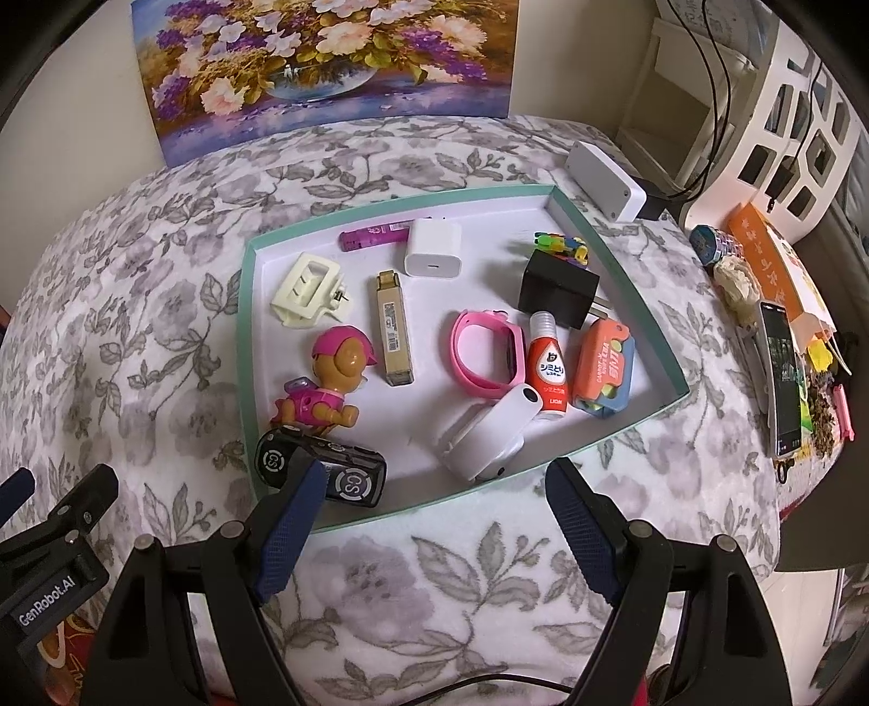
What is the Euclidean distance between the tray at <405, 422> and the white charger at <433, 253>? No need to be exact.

5 inches or so.

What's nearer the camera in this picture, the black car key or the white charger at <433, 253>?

Looks like the black car key.

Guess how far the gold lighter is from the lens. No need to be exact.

The gold lighter sits about 9 inches away.

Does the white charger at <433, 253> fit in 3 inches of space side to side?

yes

